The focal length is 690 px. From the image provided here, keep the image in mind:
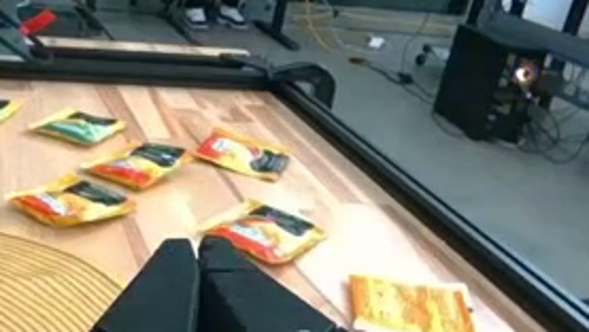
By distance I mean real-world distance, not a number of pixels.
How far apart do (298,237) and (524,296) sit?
0.481 ft

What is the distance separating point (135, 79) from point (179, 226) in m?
0.320

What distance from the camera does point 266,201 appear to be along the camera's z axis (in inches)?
21.57

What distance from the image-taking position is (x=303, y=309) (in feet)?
0.267

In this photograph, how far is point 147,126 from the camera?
642 mm

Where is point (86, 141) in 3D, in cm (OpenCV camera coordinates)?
(-18.0, -2.1, 57.6)

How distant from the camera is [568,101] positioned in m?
3.543

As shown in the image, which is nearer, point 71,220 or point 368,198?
point 71,220

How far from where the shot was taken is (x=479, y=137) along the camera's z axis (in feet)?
11.433

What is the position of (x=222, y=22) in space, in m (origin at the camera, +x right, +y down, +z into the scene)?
(-0.459, -0.894, 4.301)

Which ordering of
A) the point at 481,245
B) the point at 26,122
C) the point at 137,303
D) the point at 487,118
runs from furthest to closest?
the point at 487,118
the point at 26,122
the point at 481,245
the point at 137,303

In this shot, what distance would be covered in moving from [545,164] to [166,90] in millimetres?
2931

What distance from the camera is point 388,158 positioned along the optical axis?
0.655m

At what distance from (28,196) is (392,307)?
250mm

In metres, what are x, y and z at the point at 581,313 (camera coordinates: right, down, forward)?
(0.166, 0.088, 0.456)

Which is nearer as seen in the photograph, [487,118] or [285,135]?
[285,135]

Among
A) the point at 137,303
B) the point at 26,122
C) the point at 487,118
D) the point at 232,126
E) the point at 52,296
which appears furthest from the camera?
the point at 487,118

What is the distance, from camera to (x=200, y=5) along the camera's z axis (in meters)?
4.251

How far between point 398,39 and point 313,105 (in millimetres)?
3964

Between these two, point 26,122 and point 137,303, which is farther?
point 26,122

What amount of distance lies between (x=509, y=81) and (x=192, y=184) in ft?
10.035

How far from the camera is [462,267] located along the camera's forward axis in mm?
518

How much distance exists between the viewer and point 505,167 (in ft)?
10.718
